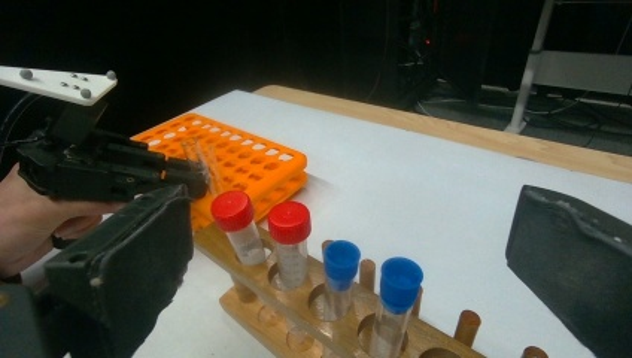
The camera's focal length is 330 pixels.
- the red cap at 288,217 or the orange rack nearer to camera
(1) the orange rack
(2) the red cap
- (2) the red cap
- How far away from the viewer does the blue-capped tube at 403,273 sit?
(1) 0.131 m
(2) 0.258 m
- (1) 0.131 m
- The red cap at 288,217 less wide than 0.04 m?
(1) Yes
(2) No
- (1) Yes
